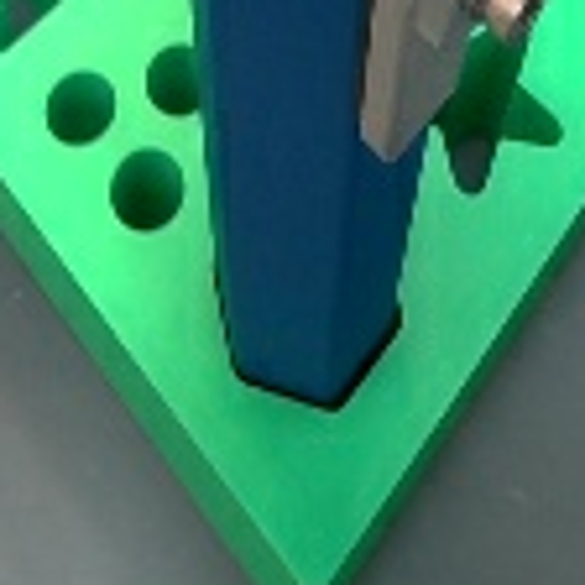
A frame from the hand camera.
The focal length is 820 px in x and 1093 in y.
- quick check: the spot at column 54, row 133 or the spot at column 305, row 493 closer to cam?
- The spot at column 305, row 493
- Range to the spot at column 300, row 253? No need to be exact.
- About 17 centimeters
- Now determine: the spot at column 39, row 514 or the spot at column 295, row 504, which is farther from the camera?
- The spot at column 39, row 514
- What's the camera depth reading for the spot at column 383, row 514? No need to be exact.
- About 22 centimeters
